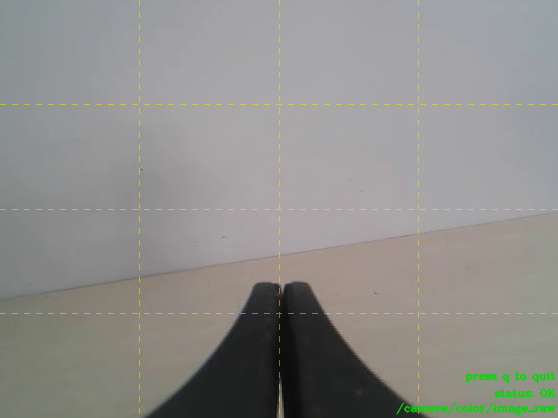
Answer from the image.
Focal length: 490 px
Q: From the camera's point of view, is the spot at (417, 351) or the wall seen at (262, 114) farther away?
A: wall seen at (262, 114)
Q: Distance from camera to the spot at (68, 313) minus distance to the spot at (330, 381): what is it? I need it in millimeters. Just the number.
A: 592
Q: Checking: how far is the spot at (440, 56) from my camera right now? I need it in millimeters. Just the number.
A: 609
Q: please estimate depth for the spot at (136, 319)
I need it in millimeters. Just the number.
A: 621
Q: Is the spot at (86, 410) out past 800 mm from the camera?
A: No.
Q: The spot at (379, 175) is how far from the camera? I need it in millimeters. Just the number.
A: 672
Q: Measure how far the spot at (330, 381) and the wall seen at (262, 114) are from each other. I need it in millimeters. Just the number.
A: 587
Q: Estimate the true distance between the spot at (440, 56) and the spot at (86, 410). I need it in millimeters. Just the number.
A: 559
